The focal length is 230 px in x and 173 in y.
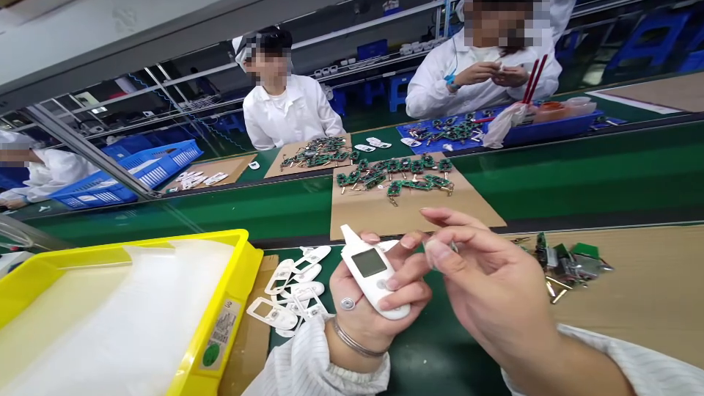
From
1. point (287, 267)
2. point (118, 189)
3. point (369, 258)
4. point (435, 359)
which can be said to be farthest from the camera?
point (118, 189)

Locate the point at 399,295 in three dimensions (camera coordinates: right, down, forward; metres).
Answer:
(0.036, 0.104, 0.185)

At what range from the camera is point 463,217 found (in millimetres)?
218

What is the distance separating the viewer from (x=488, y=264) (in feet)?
0.611

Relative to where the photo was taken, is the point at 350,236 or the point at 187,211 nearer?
the point at 350,236

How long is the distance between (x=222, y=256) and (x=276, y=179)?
46.2 centimetres

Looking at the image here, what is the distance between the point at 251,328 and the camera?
12.88 inches

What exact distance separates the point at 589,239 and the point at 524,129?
0.405 meters

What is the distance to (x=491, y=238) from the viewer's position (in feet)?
0.598

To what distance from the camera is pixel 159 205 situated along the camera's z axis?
862 mm

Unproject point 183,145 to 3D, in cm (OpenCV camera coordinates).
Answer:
(-90.5, -37.7, 113.3)

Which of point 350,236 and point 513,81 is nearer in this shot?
point 350,236

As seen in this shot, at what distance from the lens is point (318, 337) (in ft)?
0.652

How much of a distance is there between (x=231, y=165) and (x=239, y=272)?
2.571 ft

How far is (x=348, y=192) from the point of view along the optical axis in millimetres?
588

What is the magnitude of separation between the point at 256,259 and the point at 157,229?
3.079 ft

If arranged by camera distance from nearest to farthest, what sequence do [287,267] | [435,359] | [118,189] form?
[435,359] → [287,267] → [118,189]

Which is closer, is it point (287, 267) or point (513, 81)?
point (287, 267)

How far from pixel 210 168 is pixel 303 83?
65.7 centimetres

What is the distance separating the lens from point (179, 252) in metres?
0.417

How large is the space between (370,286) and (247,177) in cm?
76.9

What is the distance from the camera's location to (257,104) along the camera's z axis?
3.449 ft

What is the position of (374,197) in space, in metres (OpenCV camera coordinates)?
(0.049, 0.000, 0.554)
